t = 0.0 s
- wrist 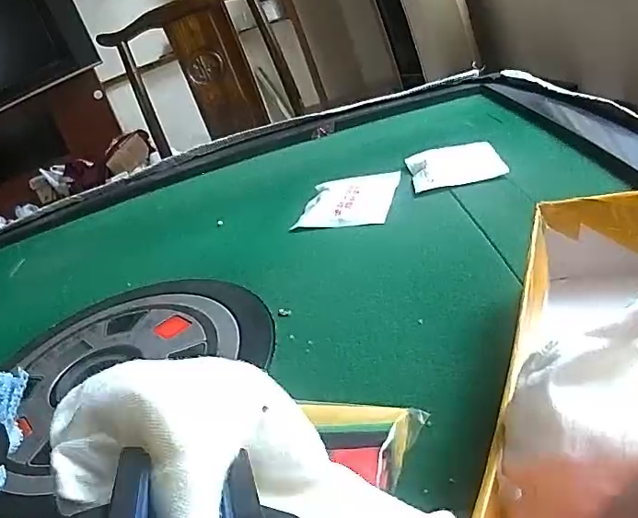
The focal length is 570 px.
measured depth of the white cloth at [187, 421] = 102 mm
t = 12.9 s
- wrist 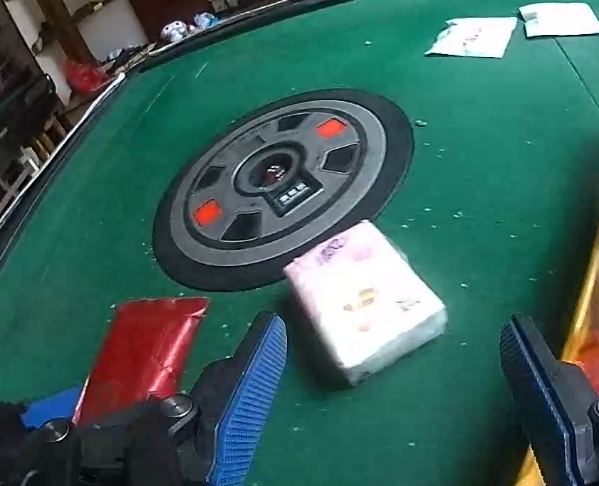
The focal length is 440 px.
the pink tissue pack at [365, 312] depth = 201 mm
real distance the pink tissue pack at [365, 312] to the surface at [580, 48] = 316 mm
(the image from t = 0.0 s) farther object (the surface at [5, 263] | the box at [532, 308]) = the surface at [5, 263]
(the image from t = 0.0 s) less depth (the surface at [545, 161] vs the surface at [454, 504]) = the surface at [454, 504]
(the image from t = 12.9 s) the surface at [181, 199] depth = 376 mm
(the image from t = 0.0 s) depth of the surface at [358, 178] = 490 mm
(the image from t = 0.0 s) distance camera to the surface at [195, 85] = 1357 mm
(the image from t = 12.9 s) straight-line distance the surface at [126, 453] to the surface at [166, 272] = 257 mm
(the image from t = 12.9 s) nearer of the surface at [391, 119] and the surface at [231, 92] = the surface at [391, 119]
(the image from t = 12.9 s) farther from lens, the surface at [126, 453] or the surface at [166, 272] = the surface at [166, 272]
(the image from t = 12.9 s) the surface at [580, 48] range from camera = 304 mm
